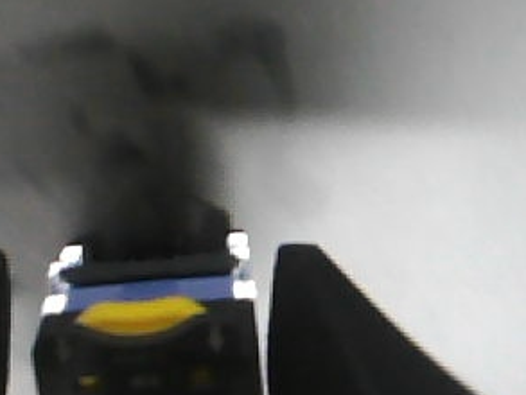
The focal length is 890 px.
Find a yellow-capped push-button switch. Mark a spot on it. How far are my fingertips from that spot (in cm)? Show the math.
Where the fingertips would meet: pixel (143, 310), depth ≈ 12.0 cm
Yellow-capped push-button switch: pixel (153, 315), depth ≈ 11.5 cm
Forward = object depth - fingertip depth = 11.5 - 12.0 = -0.5 cm
Right of the fingertips ≈ 0.1 cm
Down from the fingertips ≈ -0.1 cm
Total distance = sqrt(forward^2 + right^2 + down^2) = sqrt((-0.5)^2 + 0.1^2 + (-0.1)^2) = 0.5 cm
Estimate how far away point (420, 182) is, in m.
0.153
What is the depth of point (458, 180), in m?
0.154
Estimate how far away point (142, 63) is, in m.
0.145
